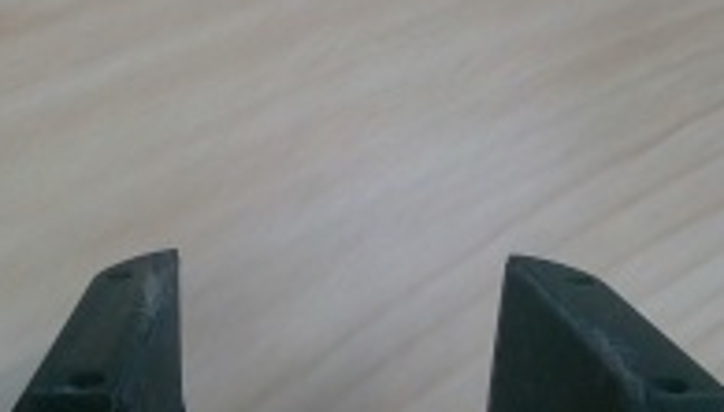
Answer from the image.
Prompt: Distance of the point at [284, 272] from the lens?
a) 0.525 metres
b) 0.983 metres
c) 0.150 metres
d) 0.280 metres
Response: c)

Prompt: Where along the depth axis is the point at [68, 231], counting from the camera?
a) 0.084 metres
b) 0.149 metres
c) 0.263 metres
Response: b)

Prompt: Depth estimate for the point at [599, 12], please.
a) 0.197 metres
b) 0.120 metres
Response: a)

Prompt: camera to the point at [235, 335] distance pls
a) 0.219 metres
b) 0.142 metres
c) 0.092 metres
Response: b)

Prompt: How far back from the lens is the point at [410, 235]?
a) 0.157 metres
b) 0.251 metres
Response: a)

Prompt: Find the distance between the point at [79, 261] and the camera.
a) 0.081 metres
b) 0.045 metres
c) 0.146 metres
Response: c)

Prompt: Estimate the camera's range to the point at [228, 339].
a) 0.301 metres
b) 0.141 metres
Response: b)

